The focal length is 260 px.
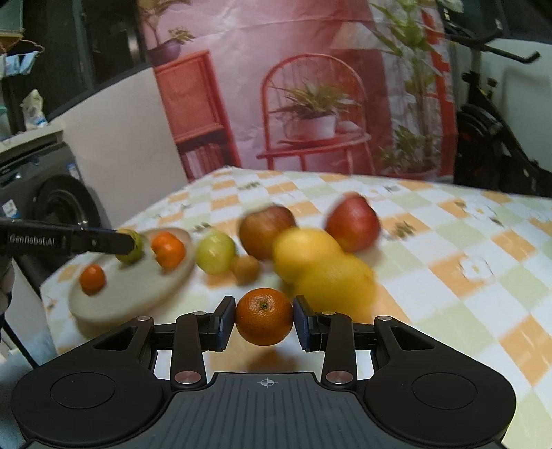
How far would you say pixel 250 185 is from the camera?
537 mm

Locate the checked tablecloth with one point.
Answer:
(483,311)

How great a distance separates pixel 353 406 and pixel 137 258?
373mm

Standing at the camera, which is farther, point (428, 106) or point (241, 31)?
point (428, 106)

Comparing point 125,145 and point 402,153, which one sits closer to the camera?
point 402,153

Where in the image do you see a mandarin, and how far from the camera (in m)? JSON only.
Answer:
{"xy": [264, 317], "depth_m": 0.130}

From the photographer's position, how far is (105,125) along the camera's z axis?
1.020 meters

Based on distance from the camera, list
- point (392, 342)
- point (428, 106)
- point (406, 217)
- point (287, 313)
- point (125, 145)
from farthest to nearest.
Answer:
point (125, 145)
point (428, 106)
point (406, 217)
point (287, 313)
point (392, 342)

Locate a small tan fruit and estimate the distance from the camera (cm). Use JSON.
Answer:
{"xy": [245, 268], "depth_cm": 26.2}

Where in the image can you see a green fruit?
(138, 251)

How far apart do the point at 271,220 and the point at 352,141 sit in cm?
82.5

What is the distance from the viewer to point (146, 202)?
4.098 ft

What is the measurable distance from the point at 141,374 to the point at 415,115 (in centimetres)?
120.7

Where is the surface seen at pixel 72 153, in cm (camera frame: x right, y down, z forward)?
(-102.6, -46.7, 103.9)

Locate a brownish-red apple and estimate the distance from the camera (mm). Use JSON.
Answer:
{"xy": [266, 230], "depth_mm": 262}

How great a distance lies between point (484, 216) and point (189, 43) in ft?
3.122

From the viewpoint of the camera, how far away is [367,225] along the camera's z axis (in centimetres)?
23.1

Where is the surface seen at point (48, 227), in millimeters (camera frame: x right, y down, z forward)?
(-144, -9, 127)

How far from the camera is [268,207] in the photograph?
0.922 ft

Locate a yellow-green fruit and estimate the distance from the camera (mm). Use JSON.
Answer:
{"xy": [216, 252], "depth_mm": 270}

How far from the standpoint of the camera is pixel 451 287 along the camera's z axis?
0.189m

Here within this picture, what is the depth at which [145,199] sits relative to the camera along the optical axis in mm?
1243

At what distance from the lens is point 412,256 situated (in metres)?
0.240
